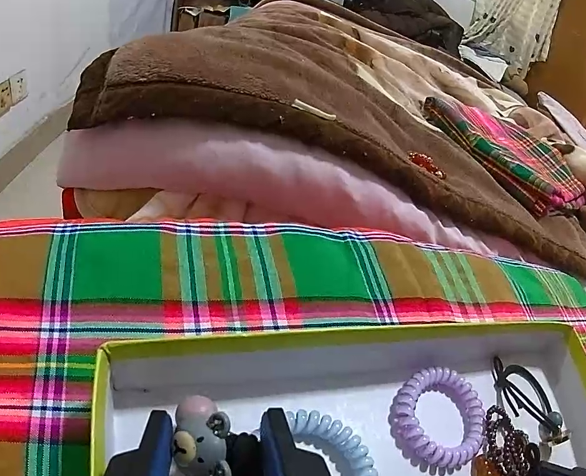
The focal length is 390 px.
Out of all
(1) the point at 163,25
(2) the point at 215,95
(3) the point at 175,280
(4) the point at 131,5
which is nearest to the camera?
(3) the point at 175,280

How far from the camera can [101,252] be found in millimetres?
172

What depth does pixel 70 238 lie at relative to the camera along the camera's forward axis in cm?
17.3

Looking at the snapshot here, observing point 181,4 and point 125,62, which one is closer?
point 125,62

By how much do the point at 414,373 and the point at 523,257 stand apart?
327 millimetres

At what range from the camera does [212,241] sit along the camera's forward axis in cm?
19.9

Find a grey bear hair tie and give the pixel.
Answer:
(198, 443)

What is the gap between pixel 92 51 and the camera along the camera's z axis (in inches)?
46.35

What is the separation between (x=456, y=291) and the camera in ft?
0.769

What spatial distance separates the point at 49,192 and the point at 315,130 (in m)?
0.883

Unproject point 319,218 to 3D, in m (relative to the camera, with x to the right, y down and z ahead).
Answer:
(0.024, -0.018, 0.340)

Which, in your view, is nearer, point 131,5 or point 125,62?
point 125,62

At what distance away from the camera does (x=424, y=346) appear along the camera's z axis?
16.7cm

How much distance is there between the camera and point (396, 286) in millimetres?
217

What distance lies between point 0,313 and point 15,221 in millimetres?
69

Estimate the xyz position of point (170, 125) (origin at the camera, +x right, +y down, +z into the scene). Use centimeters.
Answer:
(-9.9, -9.9, 30.8)

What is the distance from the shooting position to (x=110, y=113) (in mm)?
301

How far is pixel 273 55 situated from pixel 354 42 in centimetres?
36.3
